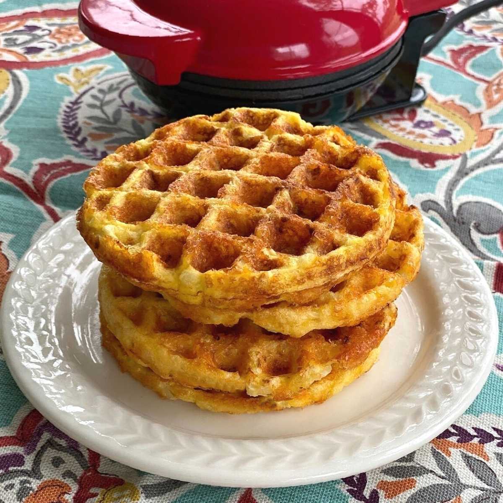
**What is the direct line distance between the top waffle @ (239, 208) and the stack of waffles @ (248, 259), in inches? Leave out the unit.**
1.2

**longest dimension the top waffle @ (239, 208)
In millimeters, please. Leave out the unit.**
105

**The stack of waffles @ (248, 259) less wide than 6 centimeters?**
no

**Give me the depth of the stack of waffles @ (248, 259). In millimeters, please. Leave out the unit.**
304

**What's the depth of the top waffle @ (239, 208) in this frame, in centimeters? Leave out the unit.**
32.8

